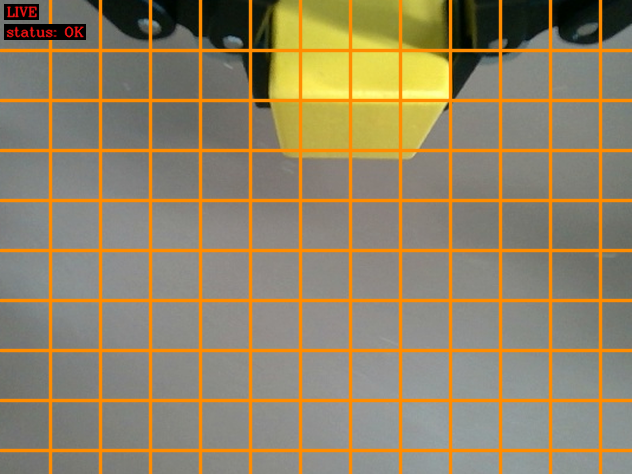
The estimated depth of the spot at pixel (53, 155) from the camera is 360 mm.
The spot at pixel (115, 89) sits 372 mm from the camera.
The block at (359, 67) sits 126 mm from the camera.
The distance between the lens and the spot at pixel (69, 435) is 323 mm.
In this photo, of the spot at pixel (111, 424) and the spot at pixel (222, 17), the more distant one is the spot at pixel (111, 424).
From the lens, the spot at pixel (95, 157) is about 361 mm away.
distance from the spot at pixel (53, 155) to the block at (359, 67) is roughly 320 mm
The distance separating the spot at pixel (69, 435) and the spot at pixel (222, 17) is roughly 330 mm.
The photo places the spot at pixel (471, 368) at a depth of 346 mm.
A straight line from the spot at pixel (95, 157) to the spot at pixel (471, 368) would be 336 mm long.
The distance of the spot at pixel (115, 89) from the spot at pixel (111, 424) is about 260 mm.
